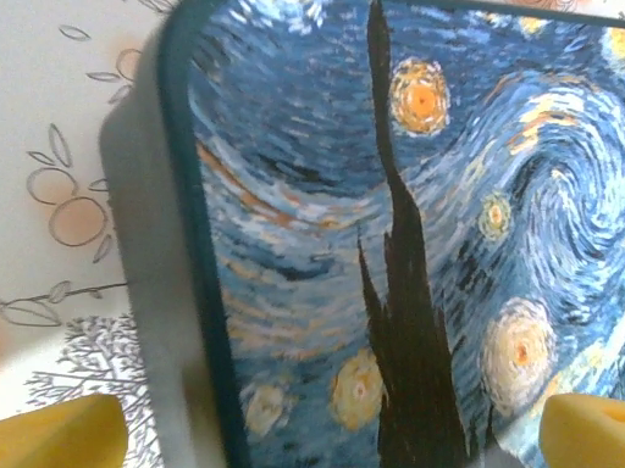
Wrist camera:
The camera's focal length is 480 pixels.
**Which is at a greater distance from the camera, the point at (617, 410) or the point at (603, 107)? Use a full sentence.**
Between the point at (617, 410) and the point at (603, 107), the one lying at greater depth is the point at (603, 107).

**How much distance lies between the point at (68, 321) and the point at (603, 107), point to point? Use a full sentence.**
From the point at (68, 321) to the point at (603, 107) it is 0.137 meters.

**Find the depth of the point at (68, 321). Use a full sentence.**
Measured from the camera, the point at (68, 321) is 0.120 meters away.

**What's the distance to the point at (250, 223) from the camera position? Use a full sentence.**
Looking through the camera, the point at (250, 223) is about 0.062 meters away.

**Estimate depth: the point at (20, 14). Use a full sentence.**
The image puts the point at (20, 14) at a depth of 0.113 meters.

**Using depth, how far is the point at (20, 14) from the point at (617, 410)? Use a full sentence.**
In the real scene, the point at (20, 14) and the point at (617, 410) are separated by 0.148 meters, point to point.

